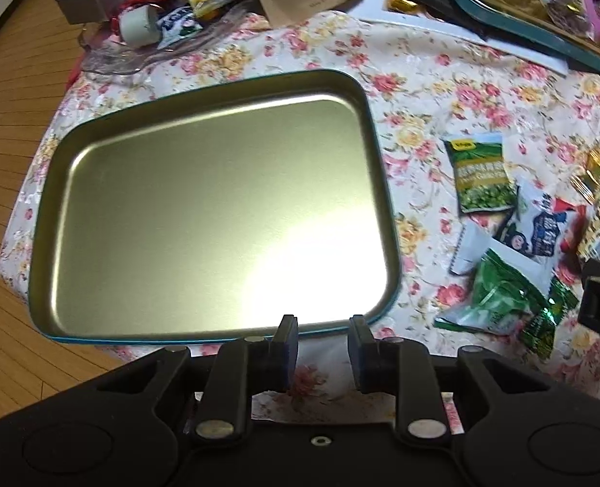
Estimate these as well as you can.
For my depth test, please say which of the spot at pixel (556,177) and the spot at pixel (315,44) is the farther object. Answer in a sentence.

Between the spot at pixel (556,177) and the spot at pixel (315,44), the greater distance from the camera belongs to the spot at pixel (315,44).

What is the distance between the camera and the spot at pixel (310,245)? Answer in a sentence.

The spot at pixel (310,245) appears at a camera distance of 10.5 inches.

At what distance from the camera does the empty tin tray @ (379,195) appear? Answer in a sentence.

Judging by eye, the empty tin tray @ (379,195) is 10.5 inches from the camera.

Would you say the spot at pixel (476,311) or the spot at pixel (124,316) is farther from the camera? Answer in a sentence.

Of the spot at pixel (476,311) and the spot at pixel (124,316), the more remote from the camera is the spot at pixel (124,316).

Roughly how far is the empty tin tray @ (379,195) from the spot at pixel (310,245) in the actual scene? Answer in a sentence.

In the real scene, the empty tin tray @ (379,195) and the spot at pixel (310,245) are separated by 2.5 inches, point to point.

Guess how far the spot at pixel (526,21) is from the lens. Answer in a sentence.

The spot at pixel (526,21) appears at a camera distance of 9.6 inches.

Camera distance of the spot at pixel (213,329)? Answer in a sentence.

The distance from the camera to the spot at pixel (213,329) comes out to 10.1 inches.

